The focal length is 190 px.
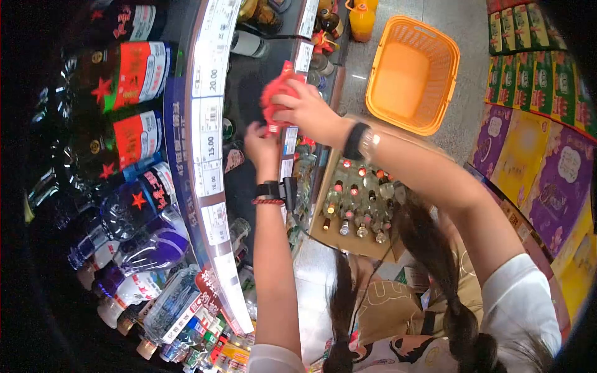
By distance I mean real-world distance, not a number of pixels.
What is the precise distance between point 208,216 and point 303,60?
1.371ft

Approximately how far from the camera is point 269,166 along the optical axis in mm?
357

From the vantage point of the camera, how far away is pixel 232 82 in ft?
1.418

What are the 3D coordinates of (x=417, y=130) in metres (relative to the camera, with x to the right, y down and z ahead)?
(0.371, -0.225, 0.600)

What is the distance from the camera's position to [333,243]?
2.823ft

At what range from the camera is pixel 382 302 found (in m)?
0.558

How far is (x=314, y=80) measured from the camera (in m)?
0.547

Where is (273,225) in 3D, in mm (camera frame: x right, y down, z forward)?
(-76, 59, 335)

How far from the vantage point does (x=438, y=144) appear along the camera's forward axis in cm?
83.0

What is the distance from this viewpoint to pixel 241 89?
17.42 inches

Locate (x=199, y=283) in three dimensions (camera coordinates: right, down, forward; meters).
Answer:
(-0.212, 0.166, 0.269)

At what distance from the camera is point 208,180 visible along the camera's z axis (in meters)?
0.219

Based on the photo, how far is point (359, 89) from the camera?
2.660ft

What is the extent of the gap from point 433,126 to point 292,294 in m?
0.705
